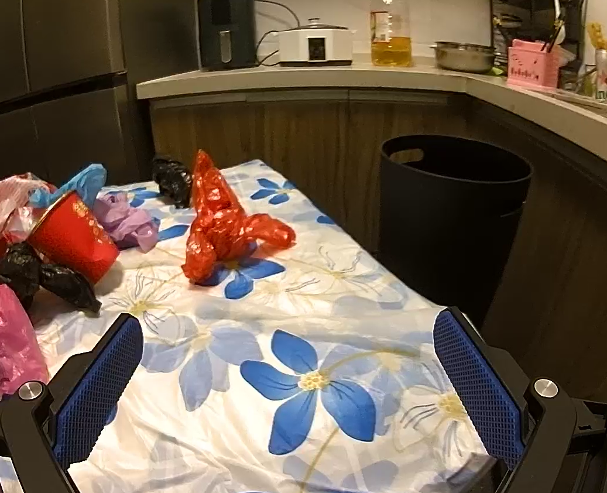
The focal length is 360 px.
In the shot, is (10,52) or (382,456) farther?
(10,52)

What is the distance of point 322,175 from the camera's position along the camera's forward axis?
1047 millimetres

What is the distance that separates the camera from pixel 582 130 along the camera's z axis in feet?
1.223

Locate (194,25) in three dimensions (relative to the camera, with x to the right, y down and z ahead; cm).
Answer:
(-46.7, -94.2, 126.4)

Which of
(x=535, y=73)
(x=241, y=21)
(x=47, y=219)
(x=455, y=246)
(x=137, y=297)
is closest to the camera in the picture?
(x=47, y=219)

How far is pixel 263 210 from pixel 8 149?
1.135 meters

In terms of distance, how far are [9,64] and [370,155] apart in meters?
1.241

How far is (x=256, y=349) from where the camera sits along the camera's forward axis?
0.272m

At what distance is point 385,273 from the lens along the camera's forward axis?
365mm

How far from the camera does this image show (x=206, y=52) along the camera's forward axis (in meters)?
1.128

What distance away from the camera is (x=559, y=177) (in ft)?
1.593

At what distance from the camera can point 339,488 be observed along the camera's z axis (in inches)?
7.38

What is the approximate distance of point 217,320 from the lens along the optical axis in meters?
0.296

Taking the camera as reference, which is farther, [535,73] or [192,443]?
[535,73]

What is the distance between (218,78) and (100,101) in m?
0.354

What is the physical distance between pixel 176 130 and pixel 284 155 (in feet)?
1.132

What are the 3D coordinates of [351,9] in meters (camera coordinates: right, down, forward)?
(0.208, -0.965, 1.218)

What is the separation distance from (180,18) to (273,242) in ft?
4.069

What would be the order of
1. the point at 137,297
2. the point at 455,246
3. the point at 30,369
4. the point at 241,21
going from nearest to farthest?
the point at 30,369, the point at 137,297, the point at 455,246, the point at 241,21

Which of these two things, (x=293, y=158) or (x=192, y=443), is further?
(x=293, y=158)

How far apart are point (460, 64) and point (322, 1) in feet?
2.025

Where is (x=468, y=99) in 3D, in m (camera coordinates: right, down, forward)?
(0.481, -0.412, 0.884)

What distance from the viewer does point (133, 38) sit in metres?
0.854
